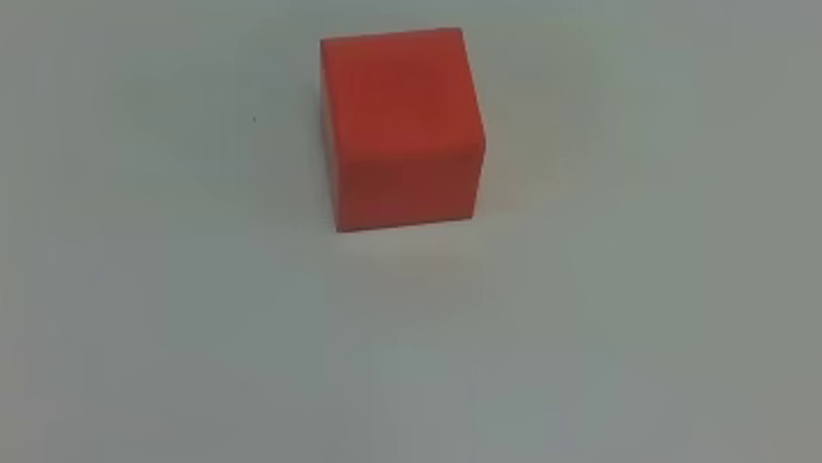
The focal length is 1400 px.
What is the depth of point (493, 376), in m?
0.374
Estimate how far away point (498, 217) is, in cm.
40.1
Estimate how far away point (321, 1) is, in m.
0.443
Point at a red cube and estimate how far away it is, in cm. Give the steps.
Location: (401, 109)
Edge pixels: (325, 135), (479, 121)
Size in the image = √((479 - 325)² + (135 - 121)²) = 155 px
Physical size ≈ 4.0 cm
Distance = focal length · physical size / size in the image = 1400 · 4.0 / 155 = 36.1 cm
